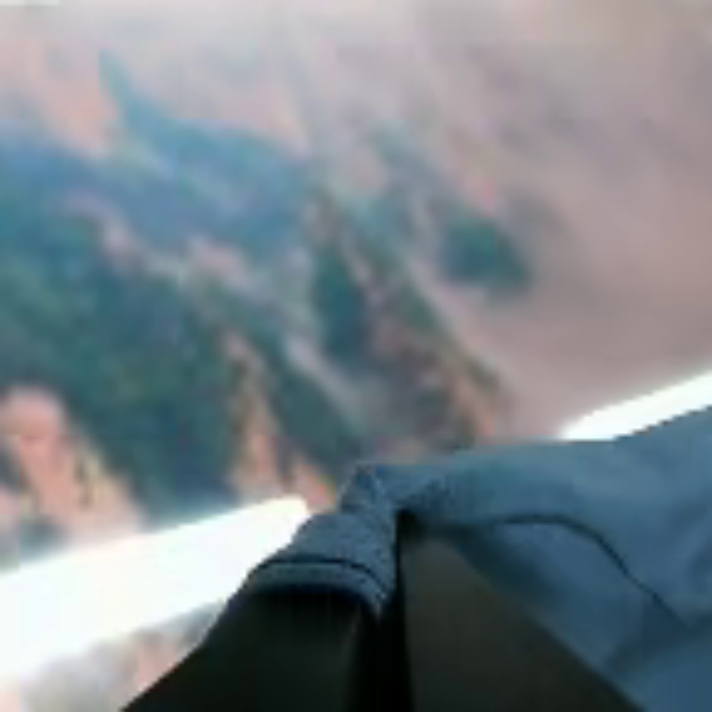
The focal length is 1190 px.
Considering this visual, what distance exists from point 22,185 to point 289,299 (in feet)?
0.510

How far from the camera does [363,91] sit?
30.98 inches

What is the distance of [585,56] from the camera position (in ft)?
3.055

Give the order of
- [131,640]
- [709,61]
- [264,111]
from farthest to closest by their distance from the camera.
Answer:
[709,61], [264,111], [131,640]

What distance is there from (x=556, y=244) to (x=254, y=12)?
252 mm

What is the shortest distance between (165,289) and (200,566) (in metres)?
0.153

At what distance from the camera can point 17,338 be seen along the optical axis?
573mm

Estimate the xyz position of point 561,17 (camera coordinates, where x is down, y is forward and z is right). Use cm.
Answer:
(-26.8, 94.1, 16.2)

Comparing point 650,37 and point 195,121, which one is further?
point 650,37

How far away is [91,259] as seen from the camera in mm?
616

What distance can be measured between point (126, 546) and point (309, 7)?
0.413 metres

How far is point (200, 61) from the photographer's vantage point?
0.726 meters

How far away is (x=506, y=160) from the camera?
0.824 m

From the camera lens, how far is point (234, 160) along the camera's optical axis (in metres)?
0.699

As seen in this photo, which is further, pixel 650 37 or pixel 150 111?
pixel 650 37

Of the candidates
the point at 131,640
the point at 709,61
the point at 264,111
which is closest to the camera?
the point at 131,640

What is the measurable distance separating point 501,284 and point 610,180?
0.167 meters

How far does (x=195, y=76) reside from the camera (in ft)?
2.353

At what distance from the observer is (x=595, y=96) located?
35.91 inches

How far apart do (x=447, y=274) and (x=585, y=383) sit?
0.113m

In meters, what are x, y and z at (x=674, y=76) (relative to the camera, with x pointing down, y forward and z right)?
(-0.231, 0.981, 0.264)

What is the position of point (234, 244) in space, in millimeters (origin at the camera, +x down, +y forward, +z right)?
(-63, 670, -68)

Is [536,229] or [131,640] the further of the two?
[536,229]
